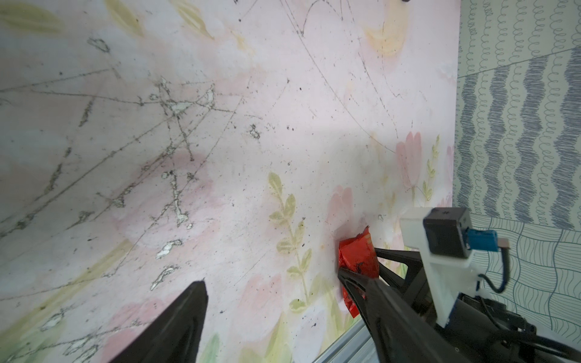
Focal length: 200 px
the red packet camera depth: 26 centimetres.
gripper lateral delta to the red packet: Right by 9 centimetres.
